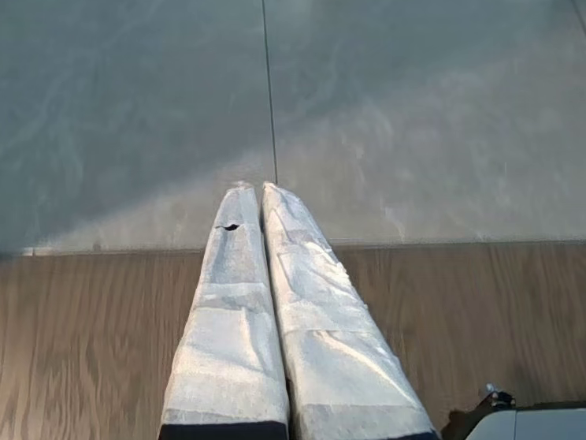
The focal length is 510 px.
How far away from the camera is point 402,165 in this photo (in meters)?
0.893

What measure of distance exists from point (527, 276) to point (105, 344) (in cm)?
63.4

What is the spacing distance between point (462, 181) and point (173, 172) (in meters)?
0.476

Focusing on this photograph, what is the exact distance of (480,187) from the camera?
0.892 meters

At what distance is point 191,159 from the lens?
2.801ft

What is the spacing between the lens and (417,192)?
874 millimetres

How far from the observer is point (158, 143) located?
861mm

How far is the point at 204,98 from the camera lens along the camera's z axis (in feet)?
2.999

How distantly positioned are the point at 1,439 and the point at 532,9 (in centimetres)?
120.2

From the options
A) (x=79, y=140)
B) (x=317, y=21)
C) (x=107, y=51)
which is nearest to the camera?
(x=79, y=140)

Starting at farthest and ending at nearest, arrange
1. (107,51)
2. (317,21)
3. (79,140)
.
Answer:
1. (317,21)
2. (107,51)
3. (79,140)

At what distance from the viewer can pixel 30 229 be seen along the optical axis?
762 mm

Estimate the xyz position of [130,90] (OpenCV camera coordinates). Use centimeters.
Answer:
(-29.8, -23.7, 90.6)

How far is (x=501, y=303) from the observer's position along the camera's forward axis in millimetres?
804

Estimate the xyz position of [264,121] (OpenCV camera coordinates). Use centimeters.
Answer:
(-5.4, -17.3, 90.6)

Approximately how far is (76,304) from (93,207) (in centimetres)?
16.2

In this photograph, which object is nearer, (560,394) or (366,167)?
(560,394)

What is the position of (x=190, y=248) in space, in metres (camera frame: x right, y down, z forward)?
(-0.161, 0.045, 0.781)

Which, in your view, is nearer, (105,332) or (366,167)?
(105,332)

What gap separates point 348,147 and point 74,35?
570mm

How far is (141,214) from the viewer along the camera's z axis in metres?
0.797

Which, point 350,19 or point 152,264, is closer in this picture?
point 152,264

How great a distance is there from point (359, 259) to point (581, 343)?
1.072 feet
